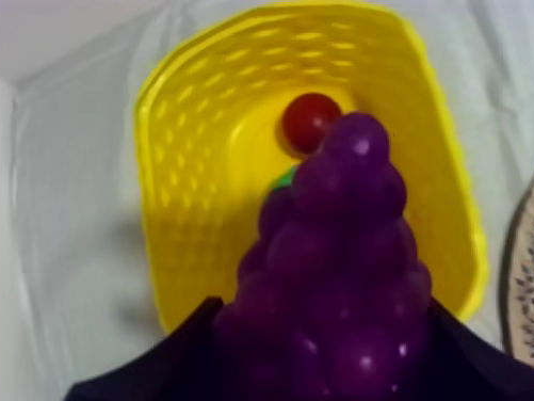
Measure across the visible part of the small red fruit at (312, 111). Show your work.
Actual span: about 4.8 cm
Endpoints: (290, 144), (325, 94)
Span in the image = sqrt((325 - 290)^2 + (144 - 94)^2) = 61 px
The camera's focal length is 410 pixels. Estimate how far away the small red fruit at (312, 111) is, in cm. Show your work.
Depth = focal length * actual span / span in the image = 410 * 4.8 / 61 = 32.3 cm
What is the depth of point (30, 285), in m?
0.405
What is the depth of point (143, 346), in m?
0.364
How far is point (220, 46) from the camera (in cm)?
27.6
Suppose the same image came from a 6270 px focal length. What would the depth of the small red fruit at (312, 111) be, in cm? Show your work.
Depth = focal length * actual span / span in the image = 6270 * 4.8 / 61 = 493.4 cm
